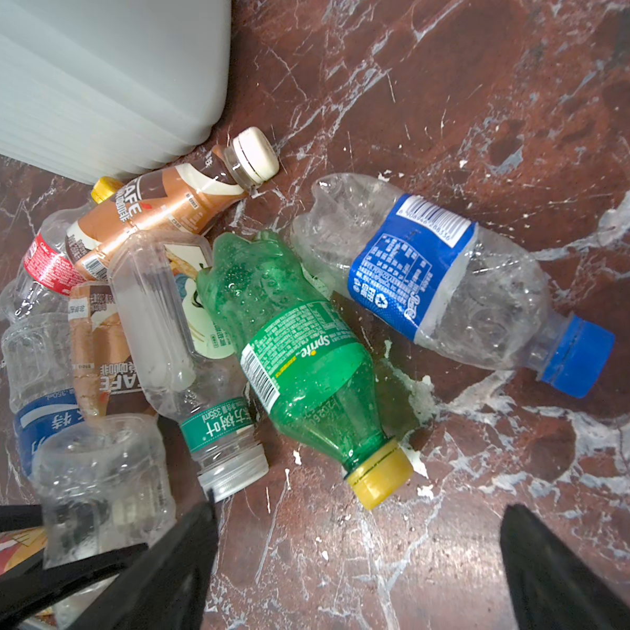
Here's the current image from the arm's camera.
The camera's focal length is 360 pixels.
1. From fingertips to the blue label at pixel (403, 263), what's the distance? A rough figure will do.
About 105 millimetres.
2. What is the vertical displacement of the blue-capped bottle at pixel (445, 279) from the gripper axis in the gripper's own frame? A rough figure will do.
Up: 27 millimetres.
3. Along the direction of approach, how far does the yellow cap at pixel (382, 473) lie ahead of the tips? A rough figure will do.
About 52 millimetres.
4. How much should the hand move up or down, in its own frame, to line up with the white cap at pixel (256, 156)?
Up: 71 millimetres.
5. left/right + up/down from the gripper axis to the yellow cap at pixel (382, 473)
Right: 15 millimetres / down: 44 millimetres.
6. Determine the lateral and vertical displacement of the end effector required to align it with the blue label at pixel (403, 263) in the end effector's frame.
Right: 25 millimetres / up: 34 millimetres.
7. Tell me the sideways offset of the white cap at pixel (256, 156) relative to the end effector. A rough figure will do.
Left: 63 millimetres.
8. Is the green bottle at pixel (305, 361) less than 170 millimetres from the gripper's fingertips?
Yep.
